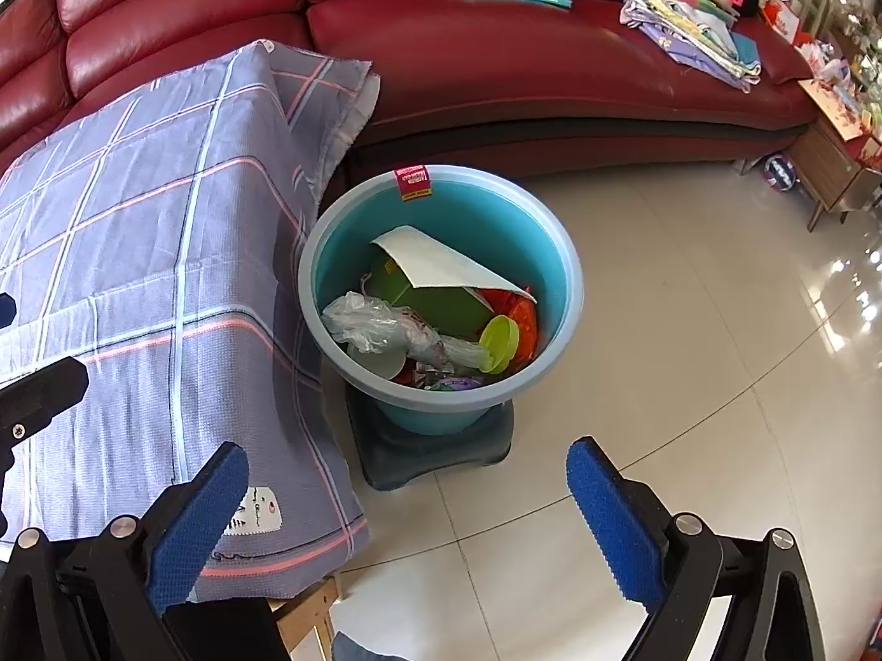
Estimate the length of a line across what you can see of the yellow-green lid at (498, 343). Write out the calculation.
Actual span ≈ 5.5 cm
Endpoints: (484, 372), (511, 318)
Span in the image = √((511 − 484)² + (372 − 318)²) = 60 px
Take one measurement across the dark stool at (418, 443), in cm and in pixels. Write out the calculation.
Actual span ≈ 25.3 cm
Endpoints: (352, 437), (509, 452)
Span in the image = √((509 − 352)² + (452 − 437)²) = 158 px
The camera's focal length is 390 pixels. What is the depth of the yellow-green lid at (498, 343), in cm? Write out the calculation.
Distance = focal length × actual span / span in the image = 390 × 5.5 / 60 = 35.8 cm
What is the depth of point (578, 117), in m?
0.634
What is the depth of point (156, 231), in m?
0.271
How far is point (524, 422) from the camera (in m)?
0.677
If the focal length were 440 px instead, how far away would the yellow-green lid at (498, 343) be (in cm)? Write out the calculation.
Distance = focal length × actual span / span in the image = 440 × 5.5 / 60 = 40.3 cm
